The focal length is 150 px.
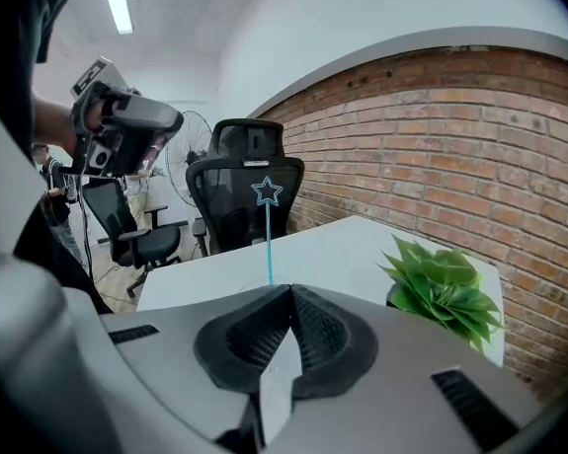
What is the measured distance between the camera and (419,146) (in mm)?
364

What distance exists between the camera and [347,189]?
68.3 centimetres

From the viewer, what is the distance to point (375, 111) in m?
0.444

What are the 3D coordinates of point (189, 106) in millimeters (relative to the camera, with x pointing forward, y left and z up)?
(1880, 1690, 2056)

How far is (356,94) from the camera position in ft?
1.572

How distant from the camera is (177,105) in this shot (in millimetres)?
1787

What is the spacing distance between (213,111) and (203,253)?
2.610m

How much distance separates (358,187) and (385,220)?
7.76 inches

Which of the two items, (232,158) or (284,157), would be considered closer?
(232,158)

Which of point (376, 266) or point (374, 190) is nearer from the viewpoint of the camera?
point (376, 266)

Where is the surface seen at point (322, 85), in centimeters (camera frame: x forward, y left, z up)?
(59.8, -20.5, 77.5)

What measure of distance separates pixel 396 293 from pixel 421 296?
2.6 cm

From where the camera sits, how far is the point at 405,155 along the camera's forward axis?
1.365 ft

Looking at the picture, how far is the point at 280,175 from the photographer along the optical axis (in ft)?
2.140

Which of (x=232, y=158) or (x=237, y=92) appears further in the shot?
(x=237, y=92)

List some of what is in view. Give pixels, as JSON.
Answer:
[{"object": "star stick", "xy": [269, 230]}, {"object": "green potted plant", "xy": [442, 285]}]

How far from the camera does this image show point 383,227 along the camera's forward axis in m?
0.535

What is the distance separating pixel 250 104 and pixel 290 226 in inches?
44.53
